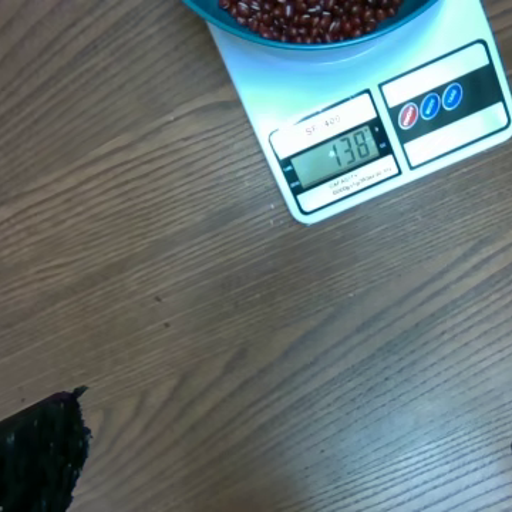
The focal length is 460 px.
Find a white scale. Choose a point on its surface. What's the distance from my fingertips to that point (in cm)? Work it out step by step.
Where the fingertips would meet: at (307, 420), depth ≈ 9.5 cm
White scale: at (374, 111), depth ≈ 28.2 cm
Forward = object depth - fingertip depth = 28.2 - 9.5 = 18.7 cm
Right of the fingertips ≈ 3.9 cm
Down from the fingertips ≈ -12.3 cm
Total distance = √(forward² + right² + down²) = √(18.7² + 3.9² + (-12.3)²) = 22.7 cm
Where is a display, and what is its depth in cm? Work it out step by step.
Pixel: (340, 155)
Edges: (297, 173), (373, 140)
Span in pixels = √((373 - 297)² + (173 - 140)²) = 83 px
Physical span ≈ 5.1 cm
Depth = focal length × physical span / span in pixels = 460 × 5.1 / 83 = 28.3 cm
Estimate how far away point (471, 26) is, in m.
0.272
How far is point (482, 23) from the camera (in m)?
0.271
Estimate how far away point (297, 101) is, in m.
0.282
